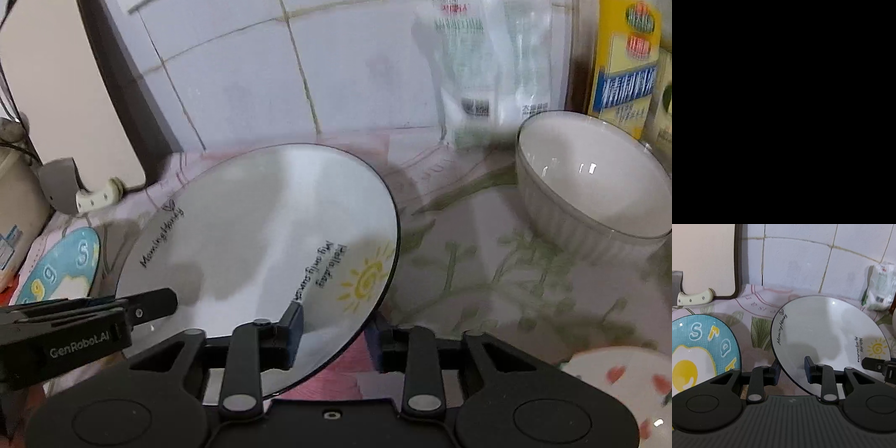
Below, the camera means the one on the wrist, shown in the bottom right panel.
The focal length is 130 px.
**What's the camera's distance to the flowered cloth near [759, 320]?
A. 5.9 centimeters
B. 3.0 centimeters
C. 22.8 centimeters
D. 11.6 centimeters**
C. 22.8 centimeters

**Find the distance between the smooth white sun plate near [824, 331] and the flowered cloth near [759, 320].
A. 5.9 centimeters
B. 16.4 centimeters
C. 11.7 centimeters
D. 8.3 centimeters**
C. 11.7 centimeters

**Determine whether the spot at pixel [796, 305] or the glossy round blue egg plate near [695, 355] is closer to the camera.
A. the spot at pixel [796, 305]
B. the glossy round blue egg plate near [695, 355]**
B. the glossy round blue egg plate near [695, 355]

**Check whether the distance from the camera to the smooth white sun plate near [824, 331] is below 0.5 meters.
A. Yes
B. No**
A. Yes

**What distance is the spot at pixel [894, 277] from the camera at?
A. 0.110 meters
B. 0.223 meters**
B. 0.223 meters

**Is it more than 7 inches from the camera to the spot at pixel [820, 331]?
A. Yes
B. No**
A. Yes

